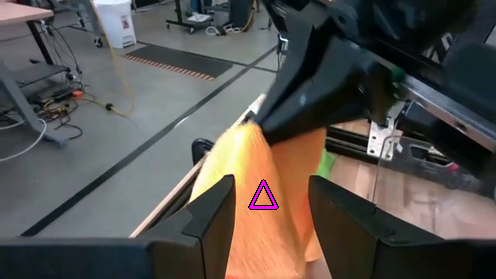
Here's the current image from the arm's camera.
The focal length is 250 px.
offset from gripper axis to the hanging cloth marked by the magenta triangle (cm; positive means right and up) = [-0.3, -1.5]
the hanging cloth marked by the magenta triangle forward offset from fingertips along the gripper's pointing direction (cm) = 1.7
